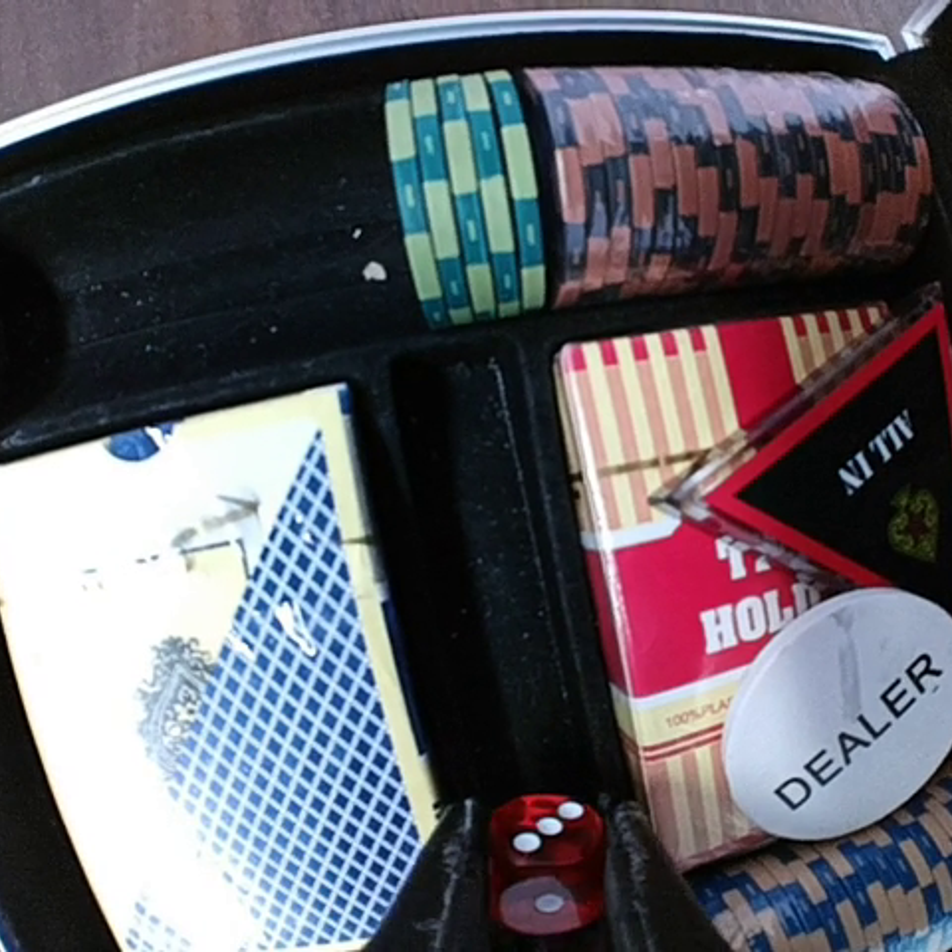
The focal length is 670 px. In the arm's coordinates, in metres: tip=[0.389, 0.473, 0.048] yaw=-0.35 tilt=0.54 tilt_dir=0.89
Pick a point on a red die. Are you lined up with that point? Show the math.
Red die: pixel (548, 843)
Going straight down, the gripper lands at: (544, 831)
Offset right in the image ≈ -0.002 m
Offset up in the image ≈ 0.005 m
Image right, in the arm's axes = (cos(yaw), sin(yaw)) = (cos(-0.35), sin(-0.35)) = (0.939, -0.343)
Image up, in the arm's axes = (-sin(yaw), cos(yaw)) = (0.343, 0.939)
Move = offset right × image right + offset up × image up = -0.002 × (0.939, -0.343) + 0.005 × (0.343, 0.939) = (0.000, 0.005) m
Target = tip + move = (0.389, 0.473) + (0.000, 0.005) = (0.389, 0.478) m
Length of the move = √(0.000² + 0.005²) = 0.005 m
Lined up (within 0.02 m)? 0.005 < 0.02, so yes
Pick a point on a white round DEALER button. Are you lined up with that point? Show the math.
White round DEALER button: pixel (847, 713)
Going straight down, the gripper lands at: (544, 831)
Offset right in the image ≈ 0.049 m
Offset up in the image ≈ 0.016 m
Image right, in the arm's axes = (cos(yaw), sin(yaw)) = (cos(-0.35), sin(-0.35)) = (0.939, -0.343)
Image up, in the arm's axes = (-sin(yaw), cos(yaw)) = (0.343, 0.939)
Move = offset right × image right + offset up × image up = 0.049 × (0.939, -0.343) + 0.016 × (0.343, 0.939) = (0.051, -0.002) m
Target = tip + move = (0.389, 0.473) + (0.051, -0.002) = (0.440, 0.471) m
Length of the move = √(0.051² + (-0.002)²) = 0.051 m
Lined up (within 0.02 m)? 0.051 ≥ 0.02, so no
